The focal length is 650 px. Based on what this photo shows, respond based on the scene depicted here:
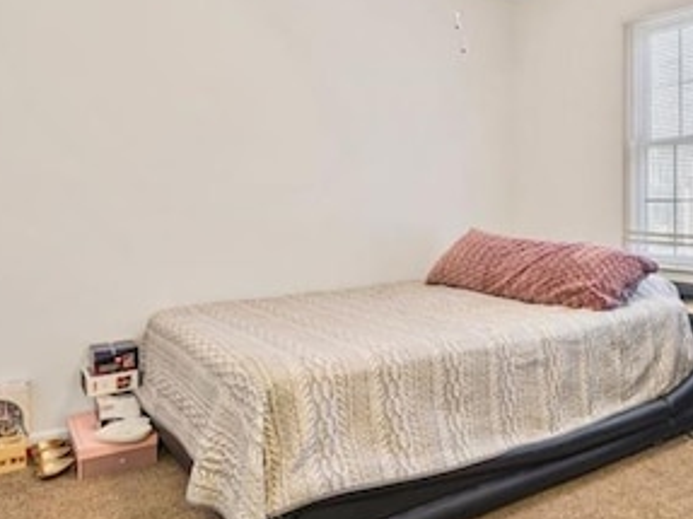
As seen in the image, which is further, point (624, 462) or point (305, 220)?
point (305, 220)

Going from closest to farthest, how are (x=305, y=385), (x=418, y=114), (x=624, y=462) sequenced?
(x=305, y=385) < (x=624, y=462) < (x=418, y=114)

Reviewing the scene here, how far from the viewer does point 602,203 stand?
149 inches

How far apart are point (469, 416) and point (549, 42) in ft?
9.45

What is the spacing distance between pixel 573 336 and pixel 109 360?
2091 millimetres

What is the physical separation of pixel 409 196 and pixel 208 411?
2167mm

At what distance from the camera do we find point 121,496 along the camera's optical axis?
273 cm

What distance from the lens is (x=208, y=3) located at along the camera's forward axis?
3474 millimetres

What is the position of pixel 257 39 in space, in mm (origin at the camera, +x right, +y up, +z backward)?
(-445, 1193, -3596)

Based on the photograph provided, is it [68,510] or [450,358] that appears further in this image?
[68,510]

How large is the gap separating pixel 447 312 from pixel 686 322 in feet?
3.88

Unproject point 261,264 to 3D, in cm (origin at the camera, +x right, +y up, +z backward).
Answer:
(-41, -1, -371)

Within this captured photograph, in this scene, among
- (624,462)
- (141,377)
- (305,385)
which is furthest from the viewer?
(141,377)

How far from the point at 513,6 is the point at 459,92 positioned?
0.81 m

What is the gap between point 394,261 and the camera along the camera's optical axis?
4.09m

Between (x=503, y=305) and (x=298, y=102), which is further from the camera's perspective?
(x=298, y=102)

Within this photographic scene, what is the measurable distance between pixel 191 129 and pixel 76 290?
0.93 m

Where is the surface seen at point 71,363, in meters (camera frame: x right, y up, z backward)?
(-1.20, -0.46, -3.35)

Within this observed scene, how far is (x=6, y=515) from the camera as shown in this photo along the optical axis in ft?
8.72

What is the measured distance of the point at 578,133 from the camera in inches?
155

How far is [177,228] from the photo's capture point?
3.51m

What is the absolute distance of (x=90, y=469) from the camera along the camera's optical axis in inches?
116

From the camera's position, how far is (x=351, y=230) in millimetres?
3940
